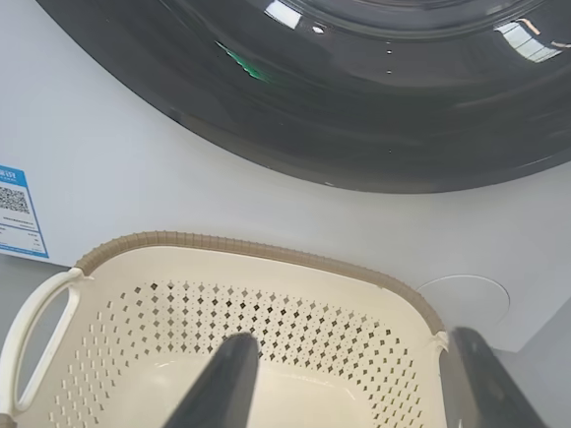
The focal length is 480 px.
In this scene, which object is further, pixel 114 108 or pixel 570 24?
pixel 114 108

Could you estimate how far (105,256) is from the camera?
36.2 cm

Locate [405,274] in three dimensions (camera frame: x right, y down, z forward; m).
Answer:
(0.110, 0.055, 0.432)

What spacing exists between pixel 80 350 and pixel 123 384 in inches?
3.21

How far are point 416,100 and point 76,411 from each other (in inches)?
12.25

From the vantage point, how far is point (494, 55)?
11.02 inches

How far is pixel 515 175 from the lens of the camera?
0.304 meters

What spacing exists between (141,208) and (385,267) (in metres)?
0.213

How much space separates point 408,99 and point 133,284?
0.248 meters

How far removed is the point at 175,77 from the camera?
0.295 meters

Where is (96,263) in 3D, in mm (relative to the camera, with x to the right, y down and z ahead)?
(-130, 35, 358)

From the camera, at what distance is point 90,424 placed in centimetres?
37.1

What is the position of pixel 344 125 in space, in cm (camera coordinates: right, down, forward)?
(3.6, -5.4, 29.9)

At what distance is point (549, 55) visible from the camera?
26.9 centimetres

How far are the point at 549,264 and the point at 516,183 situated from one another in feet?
0.345

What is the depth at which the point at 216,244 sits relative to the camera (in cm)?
39.3

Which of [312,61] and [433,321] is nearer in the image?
[312,61]

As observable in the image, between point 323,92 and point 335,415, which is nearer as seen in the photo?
point 323,92

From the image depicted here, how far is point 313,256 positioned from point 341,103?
0.147 metres

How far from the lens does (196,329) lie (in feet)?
1.439

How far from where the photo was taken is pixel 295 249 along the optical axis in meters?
0.425
